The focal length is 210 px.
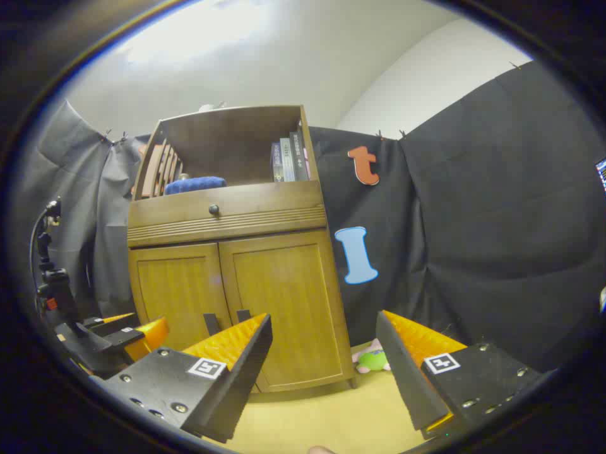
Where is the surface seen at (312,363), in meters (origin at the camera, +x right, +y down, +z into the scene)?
(0.017, 0.421, 0.436)

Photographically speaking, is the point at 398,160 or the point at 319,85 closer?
the point at 398,160

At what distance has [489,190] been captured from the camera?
695 millimetres

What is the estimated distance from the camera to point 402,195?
45.34 inches

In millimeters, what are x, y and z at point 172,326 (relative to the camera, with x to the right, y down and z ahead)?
(-346, 287, 387)

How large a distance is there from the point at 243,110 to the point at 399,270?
1.19 m

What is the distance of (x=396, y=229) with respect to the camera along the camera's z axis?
1.07 metres

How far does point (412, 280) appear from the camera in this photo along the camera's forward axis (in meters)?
1.03

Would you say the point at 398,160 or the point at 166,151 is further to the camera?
the point at 398,160

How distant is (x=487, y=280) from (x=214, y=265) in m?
1.17

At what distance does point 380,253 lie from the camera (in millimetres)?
1019

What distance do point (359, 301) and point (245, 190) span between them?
31.66 inches

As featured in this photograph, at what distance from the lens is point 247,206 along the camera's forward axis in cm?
51.1

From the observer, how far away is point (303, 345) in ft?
1.46

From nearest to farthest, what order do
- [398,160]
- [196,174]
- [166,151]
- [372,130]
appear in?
1. [166,151]
2. [196,174]
3. [398,160]
4. [372,130]

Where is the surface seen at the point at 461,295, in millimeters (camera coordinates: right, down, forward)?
(865, 430, 810)

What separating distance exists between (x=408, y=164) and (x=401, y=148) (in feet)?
0.59

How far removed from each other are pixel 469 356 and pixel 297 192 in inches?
21.18

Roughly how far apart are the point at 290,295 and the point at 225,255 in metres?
0.20

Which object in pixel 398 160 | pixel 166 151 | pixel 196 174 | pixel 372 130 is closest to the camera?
pixel 166 151

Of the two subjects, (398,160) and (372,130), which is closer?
(398,160)

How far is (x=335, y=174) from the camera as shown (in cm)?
109.2

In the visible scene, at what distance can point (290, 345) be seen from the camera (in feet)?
1.44
